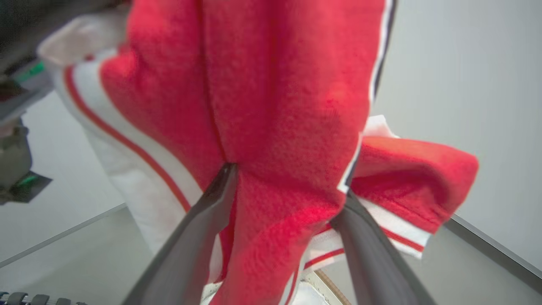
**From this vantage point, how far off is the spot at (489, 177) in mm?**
~446 millimeters

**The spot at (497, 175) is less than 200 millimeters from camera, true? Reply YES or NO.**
NO

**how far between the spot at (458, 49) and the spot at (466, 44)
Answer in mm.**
~14 millimeters

